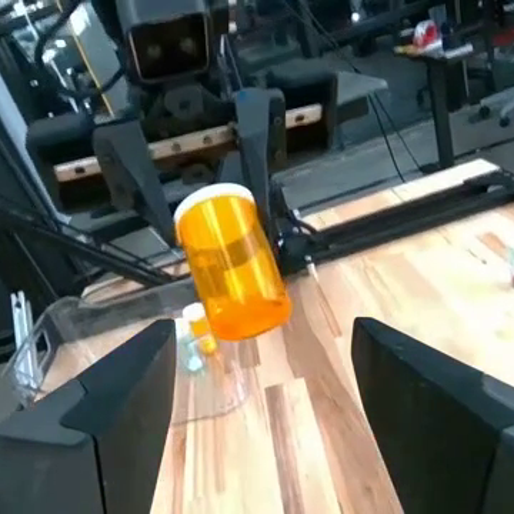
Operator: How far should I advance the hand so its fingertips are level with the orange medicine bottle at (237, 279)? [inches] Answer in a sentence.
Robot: In the gripper's forward direction, the gap from the tips to the orange medicine bottle at (237, 279) measures 3.4 inches.
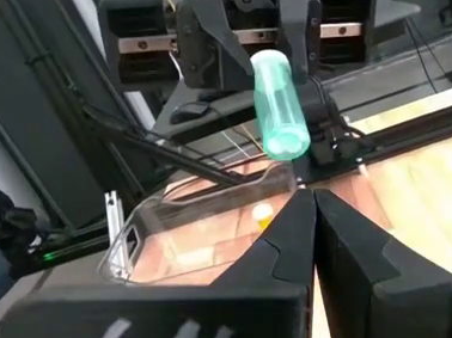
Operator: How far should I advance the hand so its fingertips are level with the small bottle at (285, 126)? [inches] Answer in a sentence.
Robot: In the gripper's forward direction, the gap from the tips to the small bottle at (285, 126) measures 1.7 inches.
